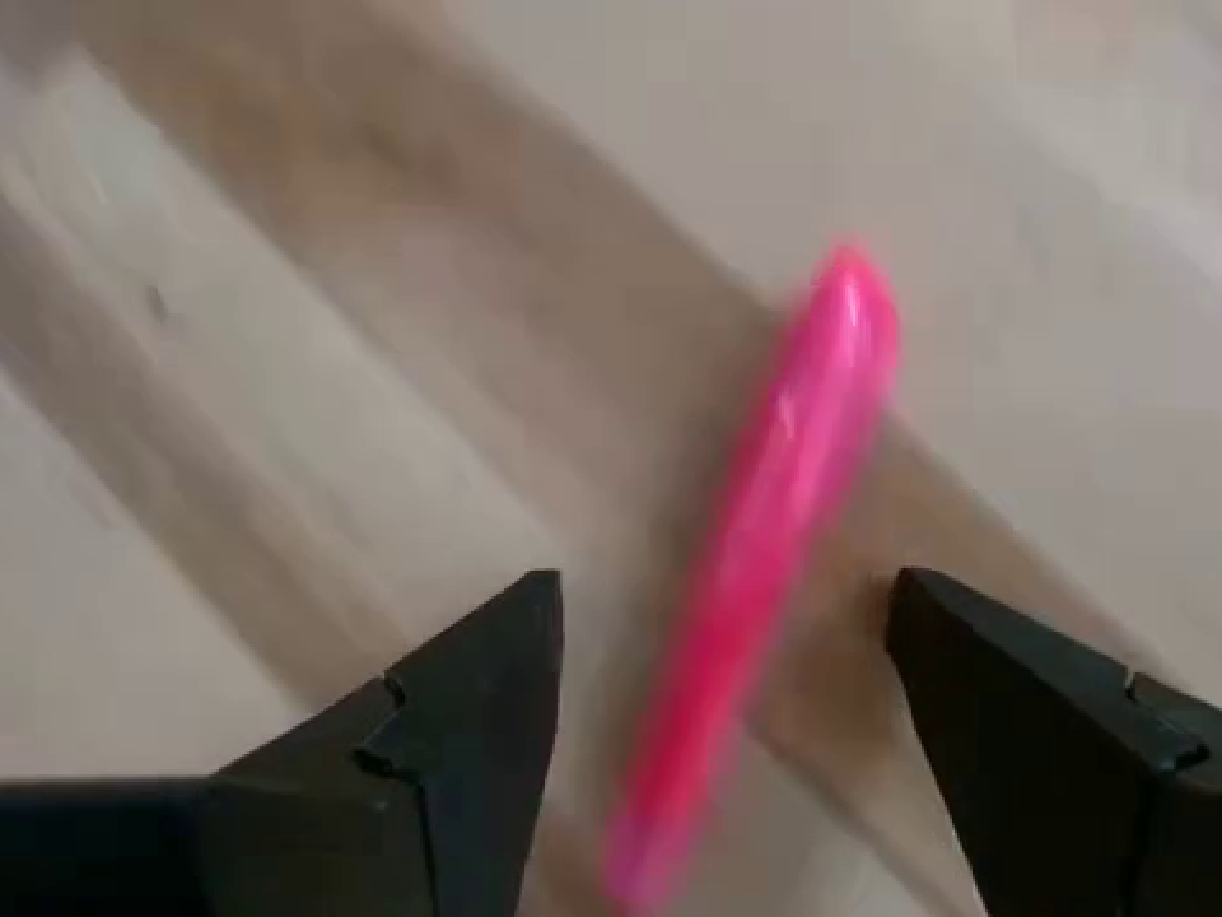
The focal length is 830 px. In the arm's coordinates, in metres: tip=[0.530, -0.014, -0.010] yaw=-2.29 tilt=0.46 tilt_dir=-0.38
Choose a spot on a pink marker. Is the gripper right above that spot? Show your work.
Pink marker: at (762, 561)
Where the gripper would land: (739, 601)
Gap right in the picture ~ 0.004 m
Gap up in the picture ~ 0.006 m
Picture right, in the arm's axes = (cos(yaw), sin(yaw)) = (cos(-2.29), sin(-2.29)) = (-0.659, -0.752)
Picture up, in the arm's axes = (-sin(yaw), cos(yaw)) = (0.752, -0.659)
Move = gap right * picture right + gap up * picture up = 0.004 * (-0.659, -0.752) + 0.006 * (0.752, -0.659) = (0.002, -0.007) m
Goal = tip + move = (0.530, -0.014) + (0.002, -0.007) = (0.532, -0.021) m
Length of the move = sqrt(0.002**2 + (-0.007)**2) = 0.007 m
Lined up (within 0.02 m)? 0.007 < 0.02, so yes
